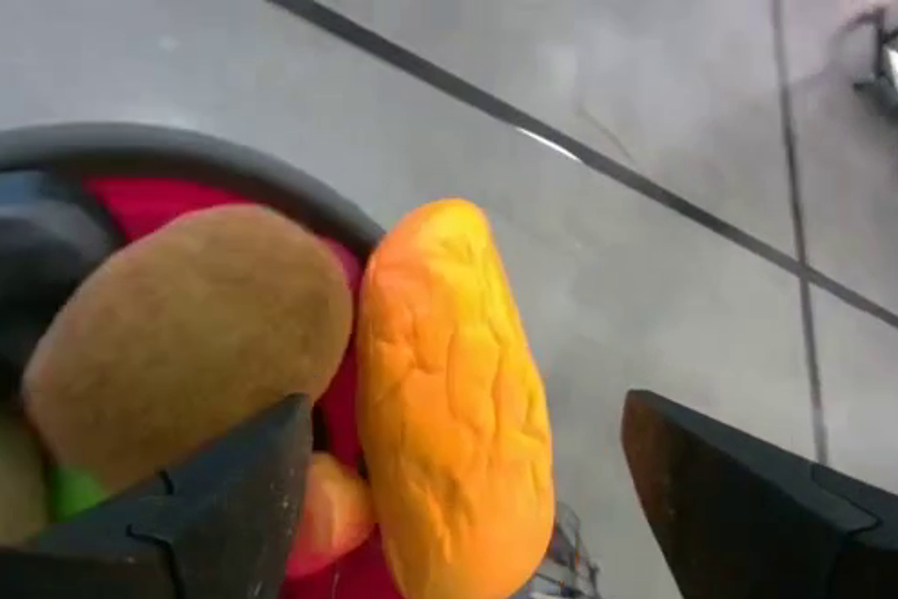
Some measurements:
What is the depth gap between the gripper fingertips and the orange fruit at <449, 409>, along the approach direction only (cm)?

3.5 centimeters

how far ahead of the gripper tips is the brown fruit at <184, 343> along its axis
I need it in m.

0.008 meters

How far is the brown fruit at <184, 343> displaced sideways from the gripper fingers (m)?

left: 0.057 meters

